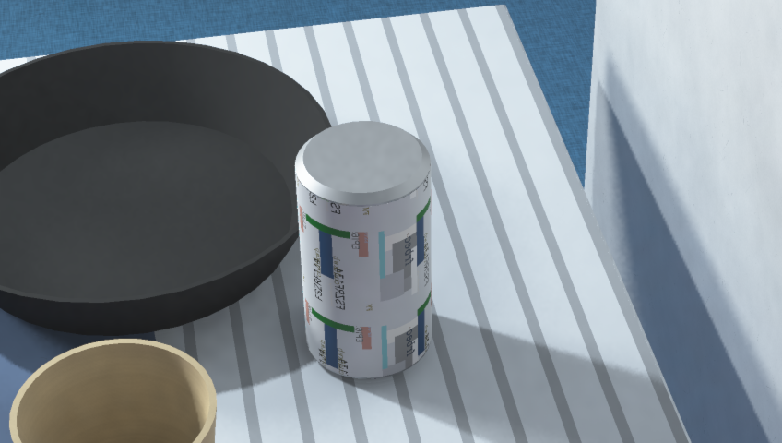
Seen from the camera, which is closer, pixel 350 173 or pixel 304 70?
pixel 350 173

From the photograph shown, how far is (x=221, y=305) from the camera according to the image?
95.5 cm

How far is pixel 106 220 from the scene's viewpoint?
1017 millimetres

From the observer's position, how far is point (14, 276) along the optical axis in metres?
0.98

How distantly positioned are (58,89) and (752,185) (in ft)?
1.37

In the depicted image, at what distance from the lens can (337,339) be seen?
901mm

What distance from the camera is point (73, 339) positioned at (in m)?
0.95

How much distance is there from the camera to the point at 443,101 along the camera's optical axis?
3.640 ft

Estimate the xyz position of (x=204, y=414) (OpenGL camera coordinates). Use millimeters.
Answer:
(-81, -84, -775)

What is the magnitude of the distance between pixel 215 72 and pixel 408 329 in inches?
10.07

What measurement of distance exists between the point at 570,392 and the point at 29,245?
0.32m

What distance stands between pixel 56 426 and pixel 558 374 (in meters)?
0.27

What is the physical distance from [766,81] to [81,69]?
41.8 cm

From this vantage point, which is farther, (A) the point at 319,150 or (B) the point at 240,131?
(B) the point at 240,131

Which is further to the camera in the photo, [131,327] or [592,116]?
[592,116]

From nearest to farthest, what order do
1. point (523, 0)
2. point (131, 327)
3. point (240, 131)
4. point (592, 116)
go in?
point (131, 327) < point (240, 131) < point (592, 116) < point (523, 0)

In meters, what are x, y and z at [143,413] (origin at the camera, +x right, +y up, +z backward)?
(-0.112, -0.086, -0.805)

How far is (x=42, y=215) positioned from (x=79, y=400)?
251 millimetres

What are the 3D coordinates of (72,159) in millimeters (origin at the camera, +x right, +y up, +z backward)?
(-190, 37, -1063)

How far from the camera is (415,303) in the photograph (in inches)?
35.25

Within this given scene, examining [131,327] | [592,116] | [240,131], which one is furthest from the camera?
[592,116]

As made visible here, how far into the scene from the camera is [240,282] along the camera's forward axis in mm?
940

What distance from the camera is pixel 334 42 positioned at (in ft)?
3.81
